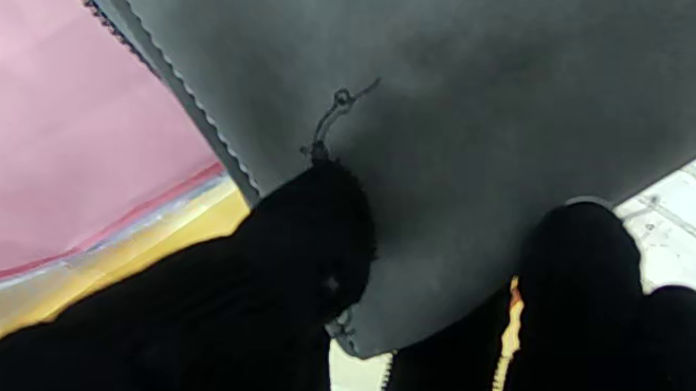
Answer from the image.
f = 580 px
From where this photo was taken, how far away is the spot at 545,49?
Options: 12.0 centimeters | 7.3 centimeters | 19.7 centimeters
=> 12.0 centimeters
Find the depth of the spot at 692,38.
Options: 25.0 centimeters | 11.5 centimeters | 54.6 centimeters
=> 11.5 centimeters
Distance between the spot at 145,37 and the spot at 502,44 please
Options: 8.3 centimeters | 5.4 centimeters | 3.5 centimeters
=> 8.3 centimeters
